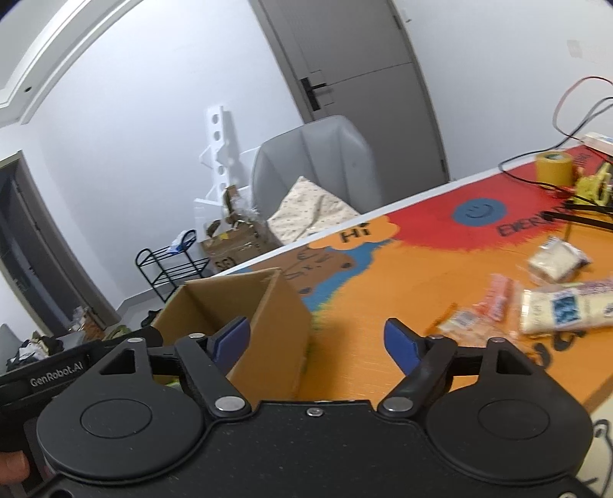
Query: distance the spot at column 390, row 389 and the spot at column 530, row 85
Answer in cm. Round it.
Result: 110 cm
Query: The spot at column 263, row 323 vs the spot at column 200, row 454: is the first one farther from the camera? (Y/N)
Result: Y
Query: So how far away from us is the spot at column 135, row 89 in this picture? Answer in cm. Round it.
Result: 155 cm
